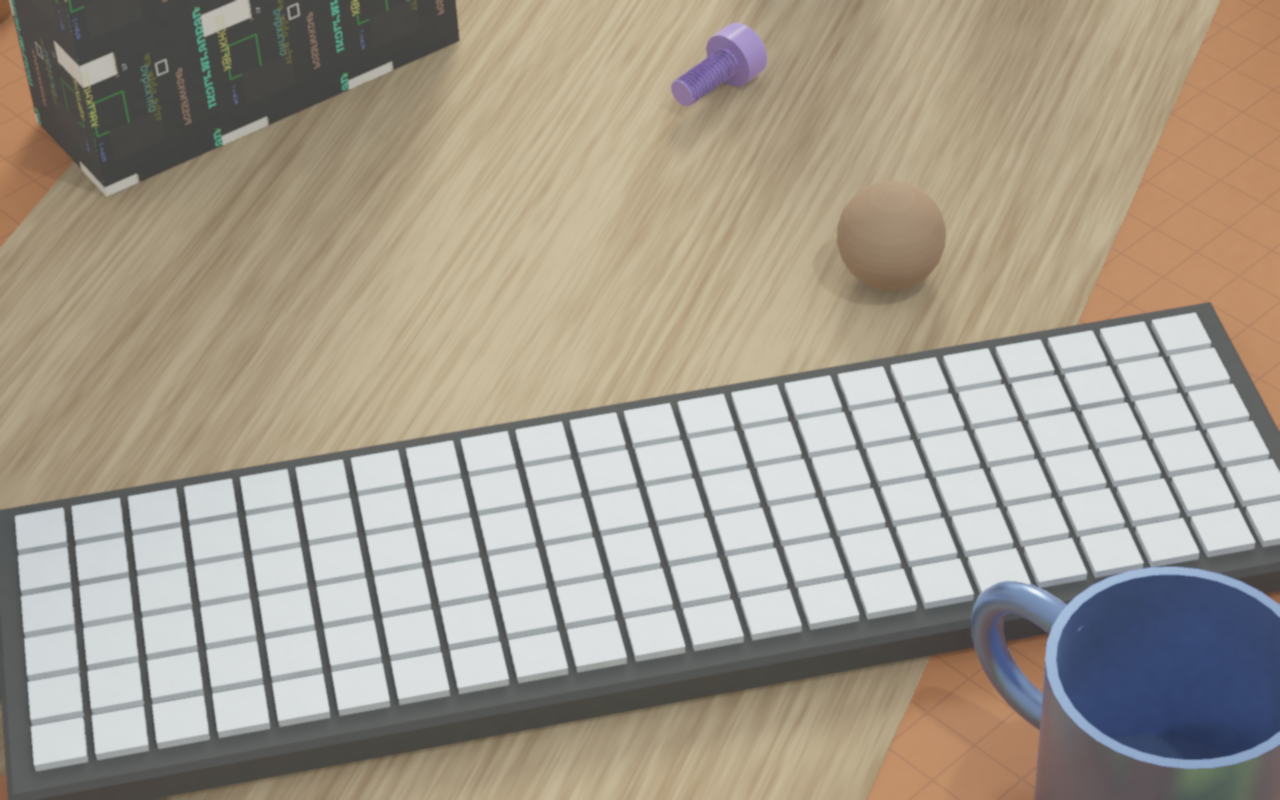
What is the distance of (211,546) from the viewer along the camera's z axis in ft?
3.23

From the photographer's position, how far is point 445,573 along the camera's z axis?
97.1 cm

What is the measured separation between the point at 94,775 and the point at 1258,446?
0.40 metres

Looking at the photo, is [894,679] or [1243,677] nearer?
[1243,677]

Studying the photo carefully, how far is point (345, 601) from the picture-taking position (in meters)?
0.96

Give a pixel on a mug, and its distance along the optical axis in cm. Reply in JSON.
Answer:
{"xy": [1145, 686], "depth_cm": 91.1}

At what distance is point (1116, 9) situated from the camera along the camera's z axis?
3.969 feet

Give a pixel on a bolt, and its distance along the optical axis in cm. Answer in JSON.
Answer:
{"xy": [723, 64], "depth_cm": 116.8}

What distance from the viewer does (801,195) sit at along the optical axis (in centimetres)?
113.1

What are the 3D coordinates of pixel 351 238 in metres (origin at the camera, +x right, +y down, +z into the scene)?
(-0.109, -0.061, 1.123)

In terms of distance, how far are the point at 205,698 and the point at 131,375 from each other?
6.86 inches

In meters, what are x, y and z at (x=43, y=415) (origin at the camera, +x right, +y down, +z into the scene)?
(-0.213, 0.006, 1.059)

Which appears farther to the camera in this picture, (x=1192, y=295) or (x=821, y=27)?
(x=821, y=27)

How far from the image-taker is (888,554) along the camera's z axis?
969mm

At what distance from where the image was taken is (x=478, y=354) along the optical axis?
3.520ft

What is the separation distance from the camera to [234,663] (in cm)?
94.6

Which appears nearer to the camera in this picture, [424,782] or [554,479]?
[424,782]

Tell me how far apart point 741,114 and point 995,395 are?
202 mm

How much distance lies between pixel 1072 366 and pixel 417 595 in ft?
0.80
